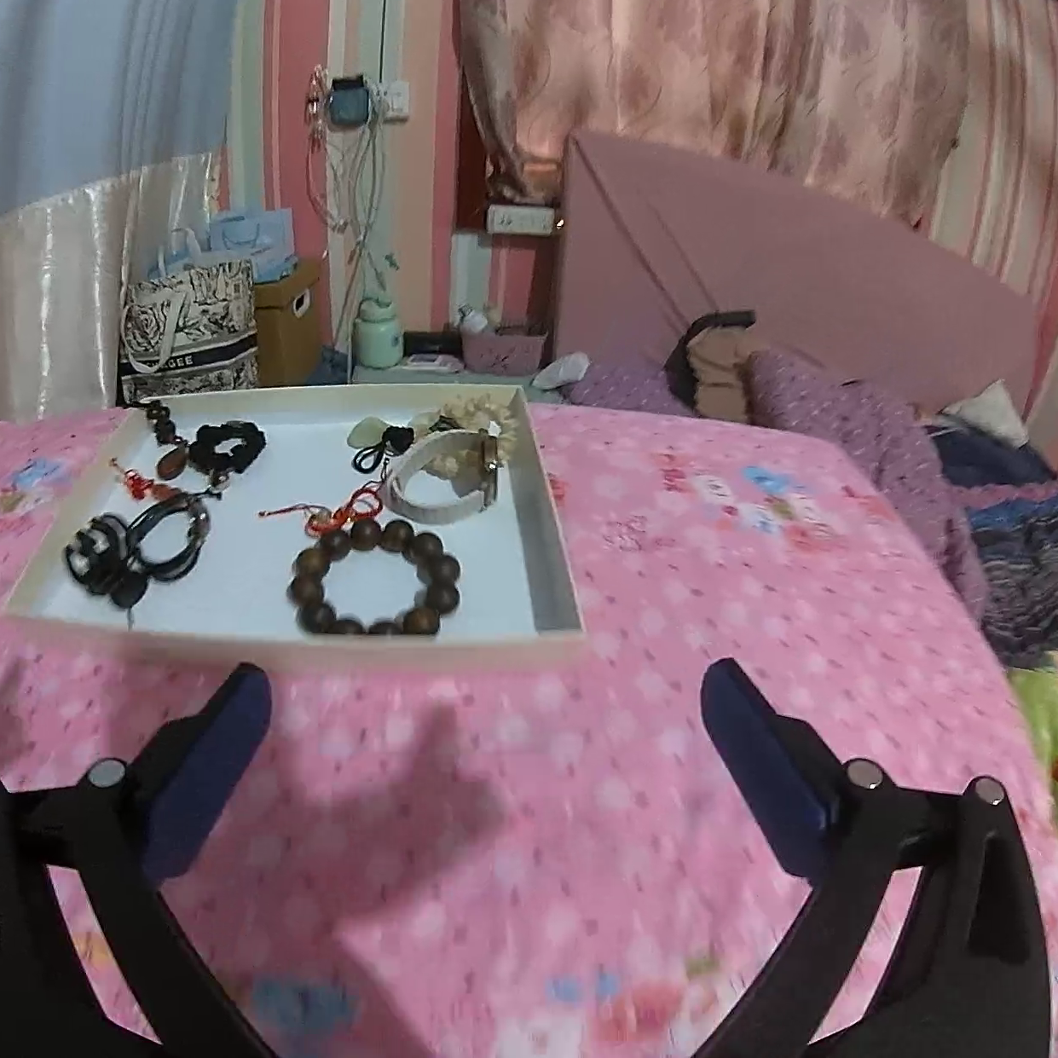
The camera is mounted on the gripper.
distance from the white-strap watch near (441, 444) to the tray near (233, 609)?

Straight line: 6.8 inches.

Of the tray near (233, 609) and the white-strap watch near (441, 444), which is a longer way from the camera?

The white-strap watch is further.

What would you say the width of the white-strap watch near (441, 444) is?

It's about 2.8 inches across.

